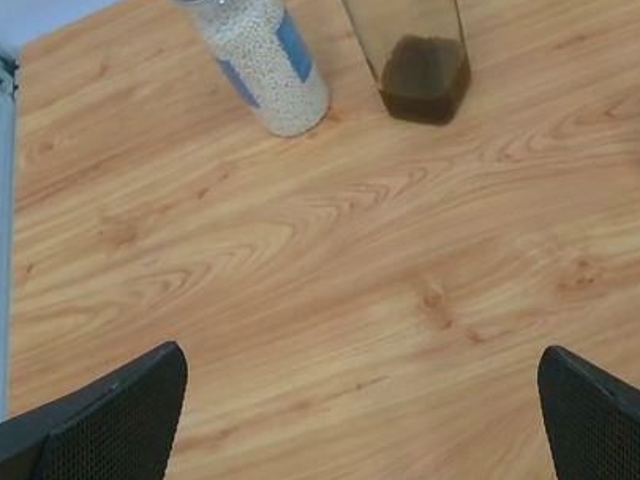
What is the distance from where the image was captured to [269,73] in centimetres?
42.3

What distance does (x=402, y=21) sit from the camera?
36.3 centimetres

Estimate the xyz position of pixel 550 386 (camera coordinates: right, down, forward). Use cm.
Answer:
(5.2, 3.3, 13.3)

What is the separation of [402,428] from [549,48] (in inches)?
11.23

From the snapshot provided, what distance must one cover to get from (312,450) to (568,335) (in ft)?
0.546

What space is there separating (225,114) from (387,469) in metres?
0.313

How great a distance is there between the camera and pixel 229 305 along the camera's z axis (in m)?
0.434

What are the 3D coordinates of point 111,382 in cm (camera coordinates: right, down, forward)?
(-3.8, 2.7, 11.5)

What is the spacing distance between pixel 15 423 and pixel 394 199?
34.8 cm

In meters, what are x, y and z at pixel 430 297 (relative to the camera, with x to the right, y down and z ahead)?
(0.070, 0.036, 0.384)

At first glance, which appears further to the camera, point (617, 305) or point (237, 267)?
point (237, 267)

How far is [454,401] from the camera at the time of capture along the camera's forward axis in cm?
35.0

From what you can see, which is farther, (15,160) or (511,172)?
(15,160)

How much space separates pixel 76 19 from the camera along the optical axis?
26.54 inches

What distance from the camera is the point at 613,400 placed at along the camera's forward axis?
3.95 inches

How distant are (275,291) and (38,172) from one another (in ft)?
0.909

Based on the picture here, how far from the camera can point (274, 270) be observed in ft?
1.426

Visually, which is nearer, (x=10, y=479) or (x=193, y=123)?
(x=10, y=479)

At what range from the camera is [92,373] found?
1.478 ft

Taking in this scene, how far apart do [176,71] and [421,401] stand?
14.56 inches

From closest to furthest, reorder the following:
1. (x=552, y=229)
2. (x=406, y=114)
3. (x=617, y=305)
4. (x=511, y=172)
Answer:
(x=617, y=305)
(x=552, y=229)
(x=511, y=172)
(x=406, y=114)

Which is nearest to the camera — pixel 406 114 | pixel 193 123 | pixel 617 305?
pixel 617 305

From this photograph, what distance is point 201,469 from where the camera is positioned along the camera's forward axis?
1.270 ft
